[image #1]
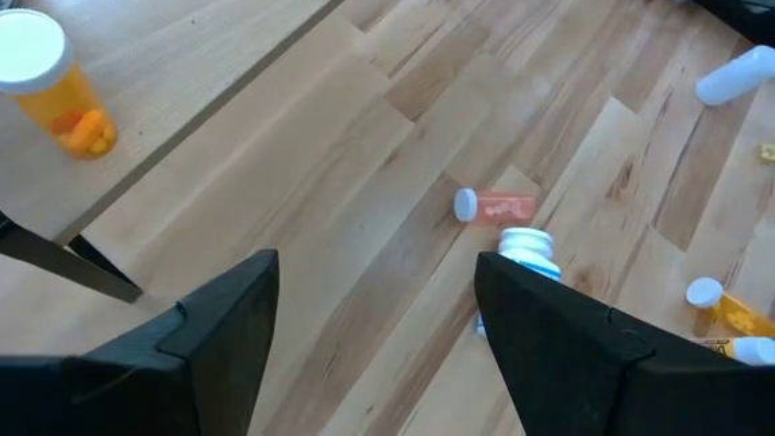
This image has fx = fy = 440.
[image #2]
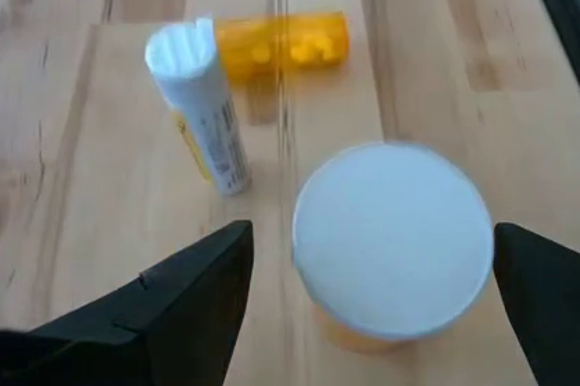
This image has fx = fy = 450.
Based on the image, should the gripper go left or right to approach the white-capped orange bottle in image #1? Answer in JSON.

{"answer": "left"}

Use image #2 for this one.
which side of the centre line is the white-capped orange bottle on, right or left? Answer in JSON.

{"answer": "right"}

